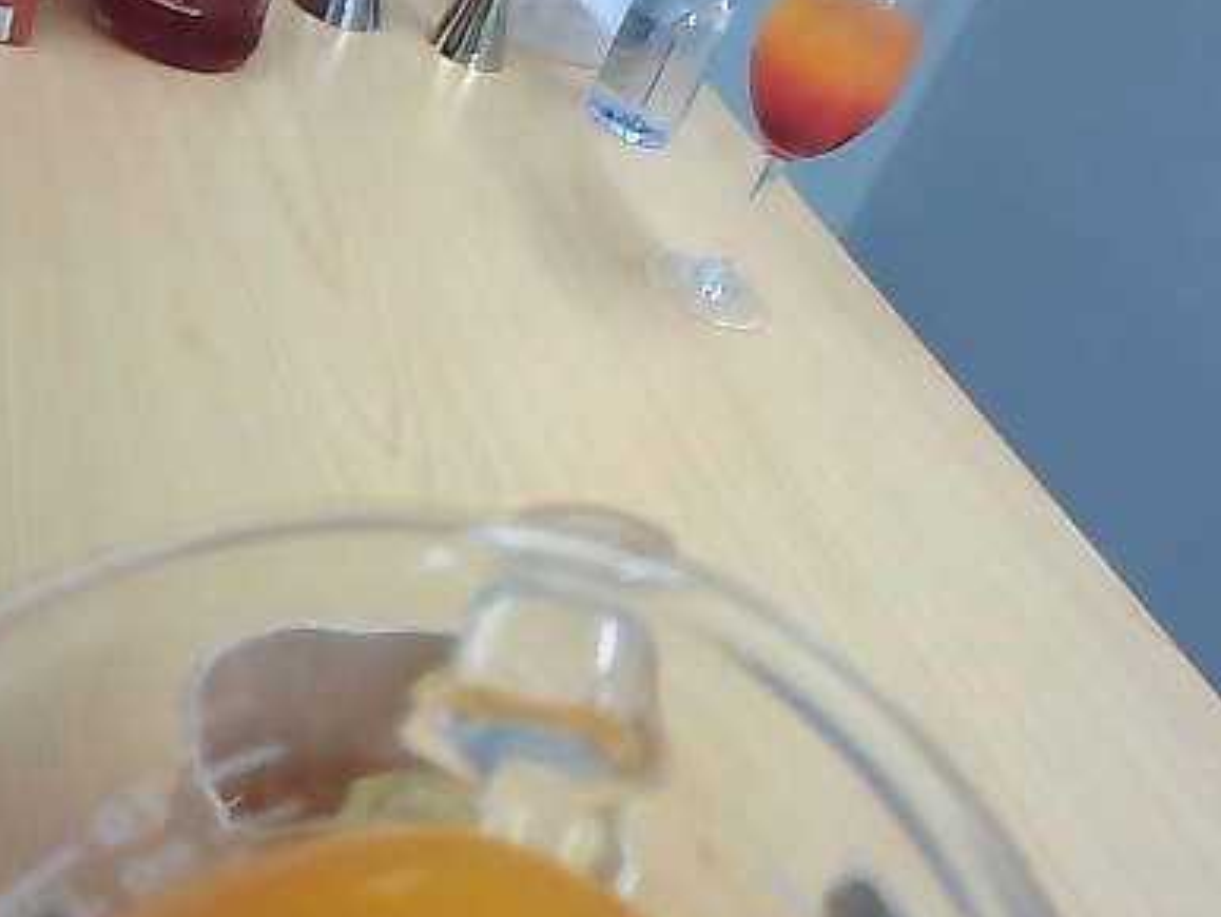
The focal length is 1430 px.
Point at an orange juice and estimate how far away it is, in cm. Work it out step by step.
Location: (833, 55)
Edges: (758, 41), (888, 106)
Size in the image = √((888 - 758)² + (106 - 41)²) = 145 px
True size ≈ 7.3 cm
Distance = focal length × true size / size in the image = 1430 × 7.3 / 145 = 72.0 cm
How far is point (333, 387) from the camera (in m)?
0.594
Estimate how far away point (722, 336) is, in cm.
77.0
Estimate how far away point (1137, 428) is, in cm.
205.4
